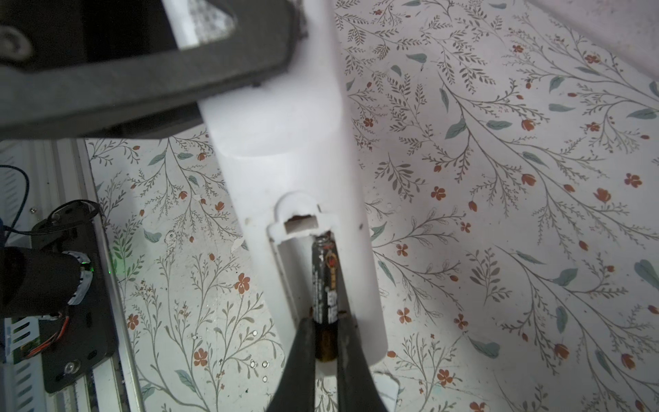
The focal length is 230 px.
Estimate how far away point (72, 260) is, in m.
0.263
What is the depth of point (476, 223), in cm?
25.9
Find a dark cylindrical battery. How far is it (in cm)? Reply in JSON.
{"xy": [326, 265], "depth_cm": 8.5}
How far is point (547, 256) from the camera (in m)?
0.241
